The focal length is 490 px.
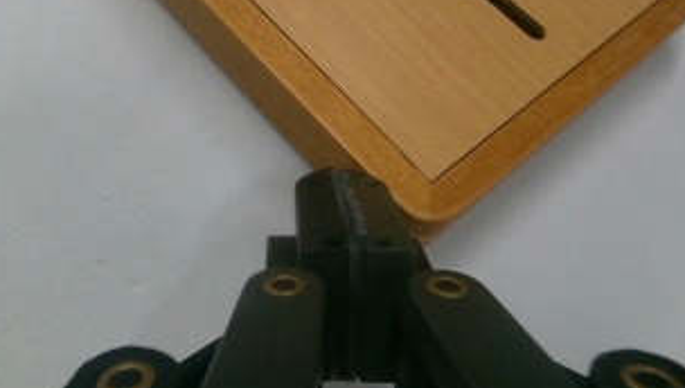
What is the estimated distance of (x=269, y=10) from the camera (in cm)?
11.8

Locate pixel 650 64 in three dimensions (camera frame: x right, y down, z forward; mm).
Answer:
(93, -39, 159)

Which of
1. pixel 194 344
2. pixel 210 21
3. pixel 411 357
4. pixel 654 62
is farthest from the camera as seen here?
pixel 654 62

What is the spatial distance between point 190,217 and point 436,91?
0.212 feet

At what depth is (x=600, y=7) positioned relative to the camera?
136 millimetres

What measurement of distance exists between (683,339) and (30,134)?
163mm

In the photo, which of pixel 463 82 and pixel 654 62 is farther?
pixel 654 62

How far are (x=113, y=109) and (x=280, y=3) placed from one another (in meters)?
0.049

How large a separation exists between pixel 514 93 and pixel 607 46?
1.23 inches

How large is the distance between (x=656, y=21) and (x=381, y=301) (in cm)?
11.6

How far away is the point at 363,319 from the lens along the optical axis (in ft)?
0.255

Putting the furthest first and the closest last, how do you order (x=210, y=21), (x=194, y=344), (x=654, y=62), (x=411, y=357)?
(x=654, y=62)
(x=210, y=21)
(x=194, y=344)
(x=411, y=357)

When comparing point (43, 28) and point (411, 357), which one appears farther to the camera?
point (43, 28)

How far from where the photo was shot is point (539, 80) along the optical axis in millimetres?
124

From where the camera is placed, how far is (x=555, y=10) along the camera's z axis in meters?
0.133

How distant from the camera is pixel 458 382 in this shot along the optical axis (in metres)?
0.057

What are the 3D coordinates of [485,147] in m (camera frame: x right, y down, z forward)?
(0.032, -0.010, 0.115)

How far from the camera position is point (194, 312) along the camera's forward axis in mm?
101

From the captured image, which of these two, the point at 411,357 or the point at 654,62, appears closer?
the point at 411,357

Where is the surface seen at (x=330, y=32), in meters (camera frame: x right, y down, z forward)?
(-0.003, -0.038, 0.119)

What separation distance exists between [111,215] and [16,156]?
0.028m

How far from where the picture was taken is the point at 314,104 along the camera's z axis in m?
0.111

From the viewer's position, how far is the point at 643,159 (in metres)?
0.142
